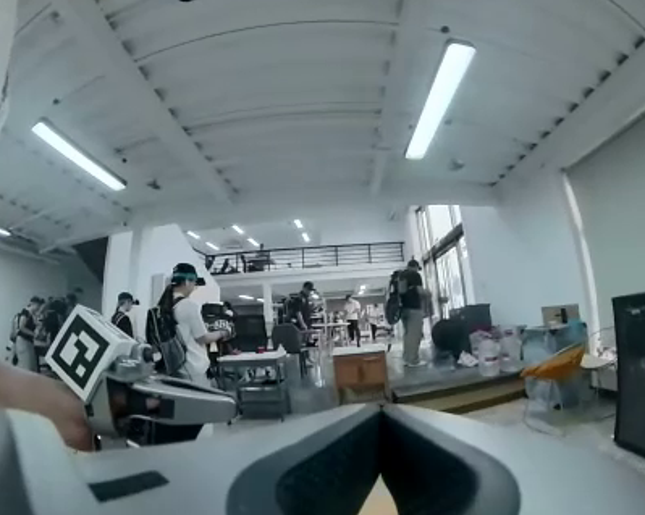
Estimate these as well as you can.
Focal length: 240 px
the surface at (316,207) or the surface at (288,146) nearer camera - the surface at (288,146)
the surface at (290,131) z distance from camera - 2.40 m
camera-nearest of the surface at (582,304) and the surface at (532,149) - the surface at (582,304)
